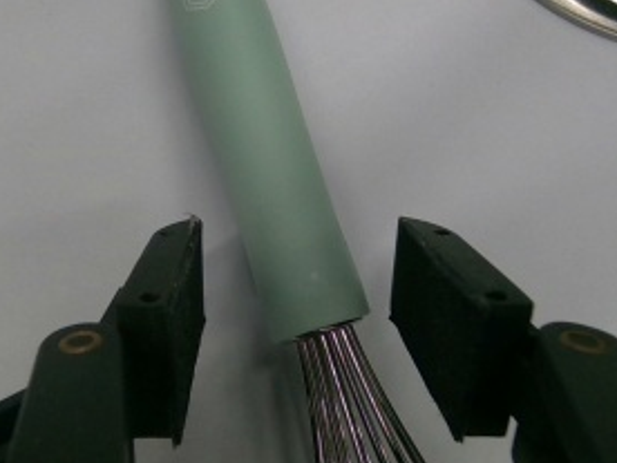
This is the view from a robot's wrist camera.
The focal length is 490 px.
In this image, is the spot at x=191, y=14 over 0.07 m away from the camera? Yes.
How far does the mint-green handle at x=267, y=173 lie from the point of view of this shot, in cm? 10.8 cm.
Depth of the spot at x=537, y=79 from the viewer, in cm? Estimated at 15.6 cm.
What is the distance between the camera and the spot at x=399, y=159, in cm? It's roughly 14.1 cm from the lens.
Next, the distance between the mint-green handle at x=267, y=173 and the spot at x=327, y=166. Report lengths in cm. approx 3.3 cm
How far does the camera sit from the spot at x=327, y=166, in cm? 13.7 cm from the camera.
